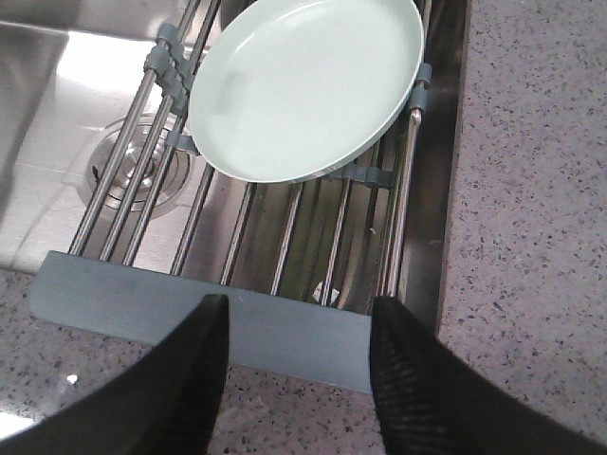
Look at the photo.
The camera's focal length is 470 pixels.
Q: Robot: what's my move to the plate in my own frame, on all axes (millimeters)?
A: Right by 6 mm, then up by 34 mm, then forward by 277 mm
